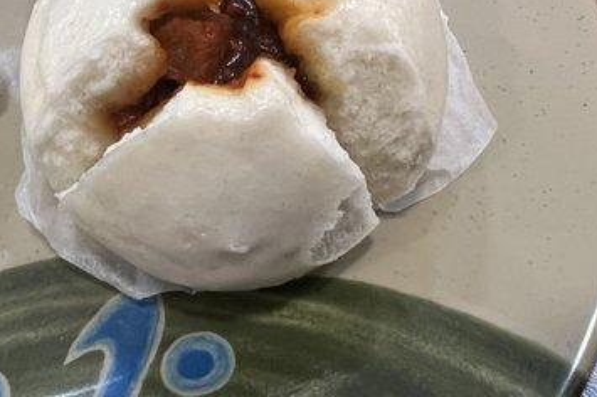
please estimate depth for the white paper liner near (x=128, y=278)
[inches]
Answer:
9.9 in.
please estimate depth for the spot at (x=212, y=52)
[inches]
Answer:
9.4 in.
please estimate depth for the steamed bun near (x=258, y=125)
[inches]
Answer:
8.9 in.
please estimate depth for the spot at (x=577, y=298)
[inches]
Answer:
9.4 in.
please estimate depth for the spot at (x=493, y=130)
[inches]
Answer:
10.4 in.
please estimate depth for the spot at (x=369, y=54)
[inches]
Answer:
9.4 in.
